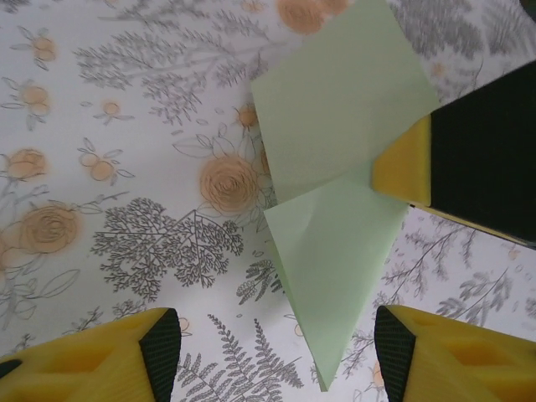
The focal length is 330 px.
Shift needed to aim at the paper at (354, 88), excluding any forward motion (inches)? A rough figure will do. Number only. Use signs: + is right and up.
(2, 2)
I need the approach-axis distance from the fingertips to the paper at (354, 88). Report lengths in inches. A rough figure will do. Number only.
5
